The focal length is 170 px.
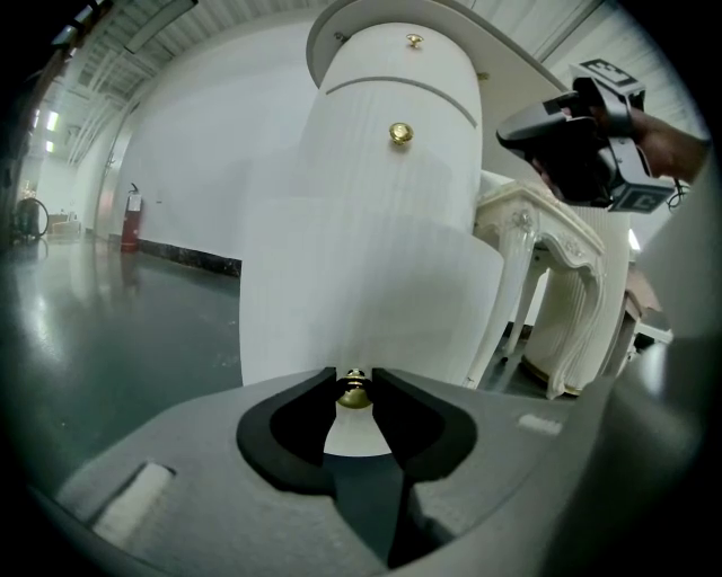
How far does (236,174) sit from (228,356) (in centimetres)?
85.2

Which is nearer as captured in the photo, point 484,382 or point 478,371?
point 478,371

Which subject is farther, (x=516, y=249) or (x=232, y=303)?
(x=232, y=303)

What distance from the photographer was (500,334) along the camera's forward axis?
8.74 inches

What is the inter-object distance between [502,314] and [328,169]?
31.7cm

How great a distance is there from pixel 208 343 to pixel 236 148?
0.94 m

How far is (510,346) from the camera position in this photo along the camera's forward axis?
43.4cm

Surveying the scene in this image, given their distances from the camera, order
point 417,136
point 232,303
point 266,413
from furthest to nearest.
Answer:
point 232,303 > point 417,136 > point 266,413

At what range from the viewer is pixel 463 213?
0.20m

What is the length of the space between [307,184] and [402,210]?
0.13 meters

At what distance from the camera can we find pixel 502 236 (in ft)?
0.70

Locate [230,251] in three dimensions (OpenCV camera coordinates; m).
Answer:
(-0.623, -0.172, 0.705)

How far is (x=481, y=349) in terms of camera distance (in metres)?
0.24

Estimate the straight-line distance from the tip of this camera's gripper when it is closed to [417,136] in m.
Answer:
0.25

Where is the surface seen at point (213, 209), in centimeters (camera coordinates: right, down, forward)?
(-74.3, -40.2, 67.0)

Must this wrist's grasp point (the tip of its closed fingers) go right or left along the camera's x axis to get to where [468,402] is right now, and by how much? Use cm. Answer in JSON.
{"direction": "right", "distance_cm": 3.8}

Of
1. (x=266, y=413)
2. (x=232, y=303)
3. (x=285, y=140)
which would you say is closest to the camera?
(x=266, y=413)

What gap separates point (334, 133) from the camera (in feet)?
0.56

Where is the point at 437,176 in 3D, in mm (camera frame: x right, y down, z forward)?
(96, -136, 176)

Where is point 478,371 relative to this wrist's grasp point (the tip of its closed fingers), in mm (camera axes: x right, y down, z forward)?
(200, 93, 132)

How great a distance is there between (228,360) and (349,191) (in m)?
0.36

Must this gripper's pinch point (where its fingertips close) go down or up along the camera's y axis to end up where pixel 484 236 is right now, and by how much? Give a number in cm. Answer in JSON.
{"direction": "up", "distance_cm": 16.2}

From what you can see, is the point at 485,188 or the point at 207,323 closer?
the point at 207,323

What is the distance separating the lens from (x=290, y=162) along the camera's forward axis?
61.9 cm

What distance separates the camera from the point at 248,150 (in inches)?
24.03

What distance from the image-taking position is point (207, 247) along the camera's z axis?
70.7 centimetres

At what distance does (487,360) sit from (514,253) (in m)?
0.18
